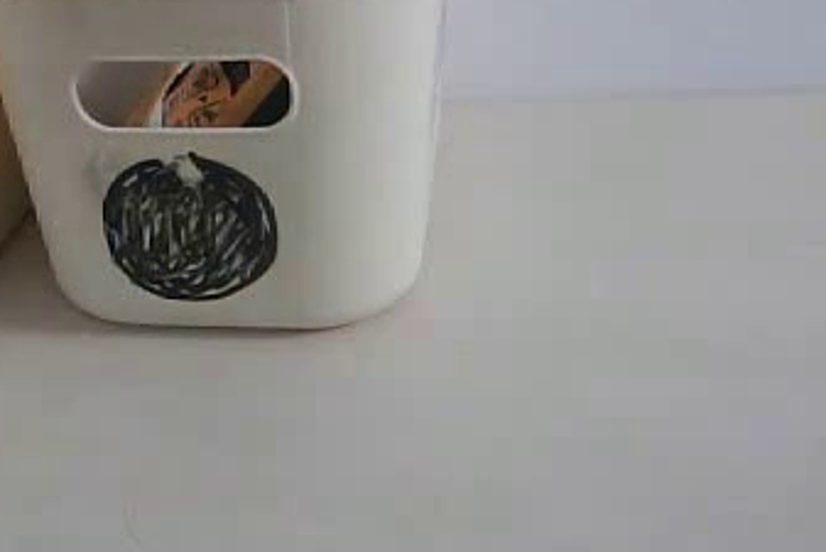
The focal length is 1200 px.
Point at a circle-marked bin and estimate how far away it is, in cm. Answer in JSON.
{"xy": [324, 195], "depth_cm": 44.4}
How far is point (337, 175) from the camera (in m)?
0.440
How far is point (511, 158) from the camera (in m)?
0.604
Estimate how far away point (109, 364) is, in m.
0.479
